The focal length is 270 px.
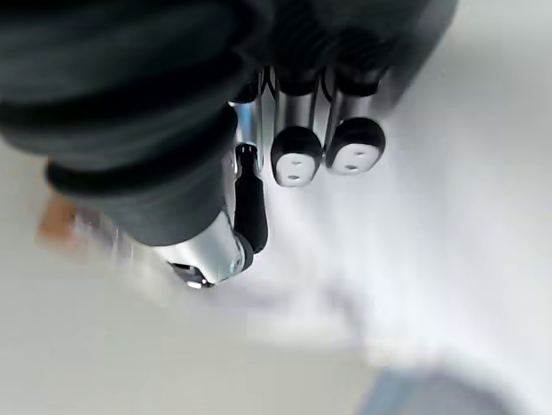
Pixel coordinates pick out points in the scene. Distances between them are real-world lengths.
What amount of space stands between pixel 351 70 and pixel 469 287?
0.589ft

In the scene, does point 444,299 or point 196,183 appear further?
point 444,299

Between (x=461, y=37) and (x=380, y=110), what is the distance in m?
0.04

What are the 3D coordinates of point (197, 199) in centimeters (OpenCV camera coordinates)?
(-2.0, -0.2, 6.7)

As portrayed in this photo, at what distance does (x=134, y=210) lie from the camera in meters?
0.06

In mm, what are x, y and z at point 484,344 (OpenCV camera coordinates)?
(162, 107, 208)

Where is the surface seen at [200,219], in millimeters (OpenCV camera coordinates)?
(-21, 4, 74)

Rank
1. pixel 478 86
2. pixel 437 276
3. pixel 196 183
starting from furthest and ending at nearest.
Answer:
pixel 437 276 → pixel 478 86 → pixel 196 183

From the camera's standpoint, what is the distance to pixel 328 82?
0.11 m

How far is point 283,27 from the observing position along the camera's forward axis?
79 mm

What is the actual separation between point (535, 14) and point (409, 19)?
0.08 meters

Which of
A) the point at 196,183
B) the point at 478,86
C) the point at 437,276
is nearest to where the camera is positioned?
the point at 196,183

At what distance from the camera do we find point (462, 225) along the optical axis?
0.17 m

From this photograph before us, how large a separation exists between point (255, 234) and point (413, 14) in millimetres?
95

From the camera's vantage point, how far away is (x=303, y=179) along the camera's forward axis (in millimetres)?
116

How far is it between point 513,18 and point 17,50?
0.16m

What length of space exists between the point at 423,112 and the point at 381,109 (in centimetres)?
2.1

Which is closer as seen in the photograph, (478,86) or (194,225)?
(194,225)

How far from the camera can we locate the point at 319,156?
0.351 ft

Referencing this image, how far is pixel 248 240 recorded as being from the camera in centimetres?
12.1

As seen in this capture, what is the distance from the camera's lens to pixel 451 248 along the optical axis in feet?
0.60

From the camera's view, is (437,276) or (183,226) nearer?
(183,226)

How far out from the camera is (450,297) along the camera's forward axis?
201 millimetres
